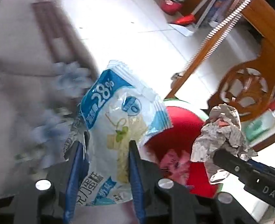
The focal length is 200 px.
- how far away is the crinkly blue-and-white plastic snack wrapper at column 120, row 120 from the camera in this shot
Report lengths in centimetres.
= 11.9
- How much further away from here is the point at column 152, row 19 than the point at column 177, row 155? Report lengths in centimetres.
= 135.2
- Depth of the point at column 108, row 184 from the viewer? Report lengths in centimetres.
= 12.2
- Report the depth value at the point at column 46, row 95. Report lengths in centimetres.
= 24.5
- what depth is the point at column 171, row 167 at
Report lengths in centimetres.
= 47.0
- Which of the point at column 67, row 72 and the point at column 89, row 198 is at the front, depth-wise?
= point at column 89, row 198
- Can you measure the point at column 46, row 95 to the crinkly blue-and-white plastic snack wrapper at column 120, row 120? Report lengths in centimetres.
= 17.0
